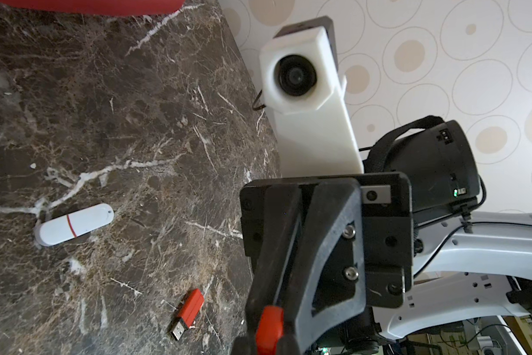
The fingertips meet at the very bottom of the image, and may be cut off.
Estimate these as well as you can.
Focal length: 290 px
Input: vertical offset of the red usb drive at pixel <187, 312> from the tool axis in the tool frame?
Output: Down: 15.8 cm
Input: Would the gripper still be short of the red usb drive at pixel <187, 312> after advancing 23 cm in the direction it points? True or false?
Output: False
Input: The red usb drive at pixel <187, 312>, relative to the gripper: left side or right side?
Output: Left
